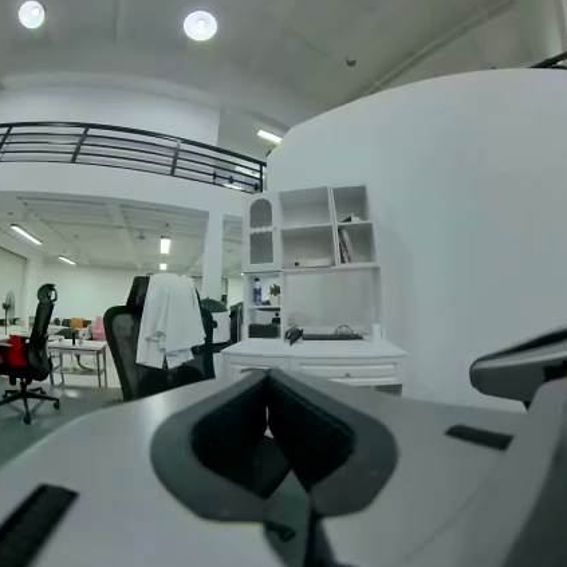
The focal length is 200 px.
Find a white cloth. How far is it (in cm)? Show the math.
Position in the image: (172, 326)
Edge pixels: (142, 317), (201, 326)
Apparent size = √((201 − 142)² + (326 − 317)²) = 60 px
Real size ≈ 26.2 cm
Distance from the camera = focal length × real size ÷ apparent size = 200 × 26.2 ÷ 60 = 87.3 cm
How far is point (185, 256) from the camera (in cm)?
537.3
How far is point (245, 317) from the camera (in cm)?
152.0
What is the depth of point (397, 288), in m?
1.386
